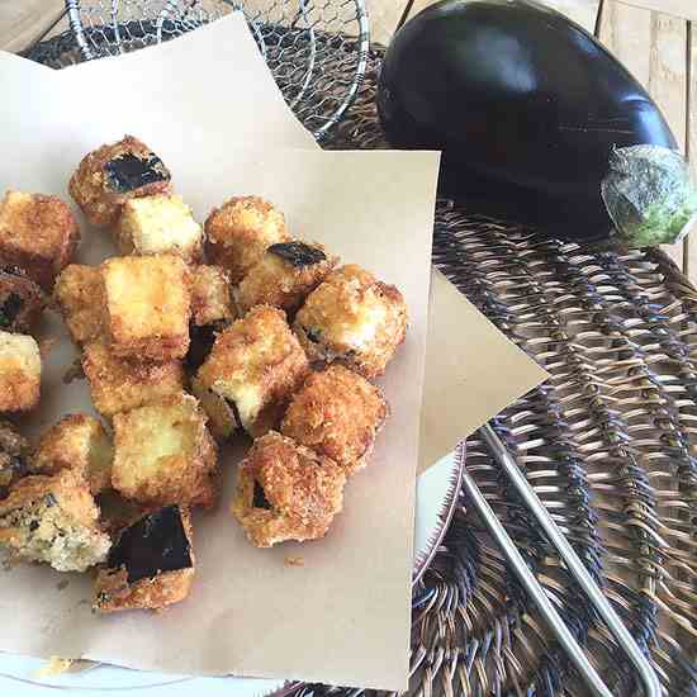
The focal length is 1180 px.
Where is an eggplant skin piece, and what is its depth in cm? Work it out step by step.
Pixel: (152, 546)
Opposite edges: (108, 567), (184, 529)
Size in pixels = √((184 - 108)² + (567 - 529)²) = 85 px
Actual size ≈ 2.3 cm
Depth = focal length × actual size / size in pixels = 1180 × 2.3 / 85 = 31.9 cm
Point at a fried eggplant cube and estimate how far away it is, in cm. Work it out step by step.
Pixel: (254, 371)
Opposite edges: (228, 431), (275, 308)
Size in pixels = √((275 - 228)² + (431 - 308)²) = 132 px
Actual size ≈ 3.9 cm
Depth = focal length × actual size / size in pixels = 1180 × 3.9 / 132 = 34.9 cm
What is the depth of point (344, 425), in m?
0.339
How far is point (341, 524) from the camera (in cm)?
33.7
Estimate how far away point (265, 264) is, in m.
0.372
